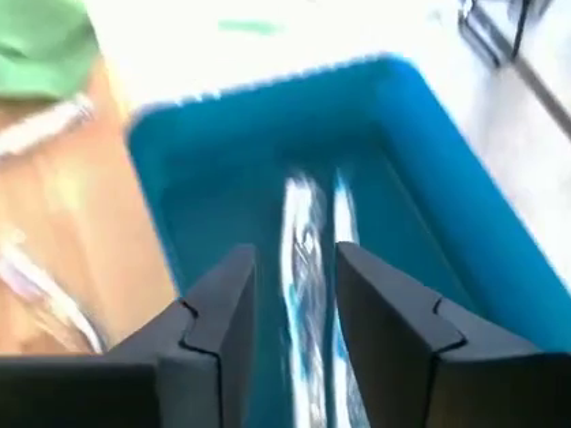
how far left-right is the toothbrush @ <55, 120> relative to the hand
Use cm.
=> left by 14.5
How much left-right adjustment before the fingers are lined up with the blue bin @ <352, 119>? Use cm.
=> right by 5.5
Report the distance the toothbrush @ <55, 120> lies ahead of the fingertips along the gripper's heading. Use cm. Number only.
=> 19.0
